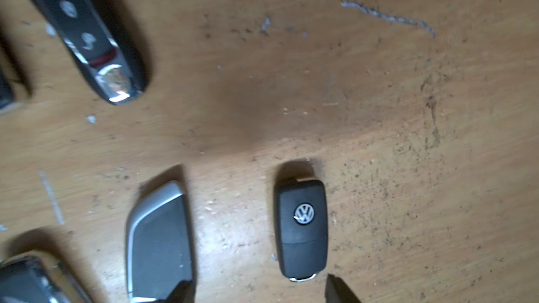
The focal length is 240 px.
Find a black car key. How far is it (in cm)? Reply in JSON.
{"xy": [300, 205], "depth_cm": 14.2}
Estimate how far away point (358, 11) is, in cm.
14.0
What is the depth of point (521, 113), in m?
0.172
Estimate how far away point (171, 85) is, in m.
0.133
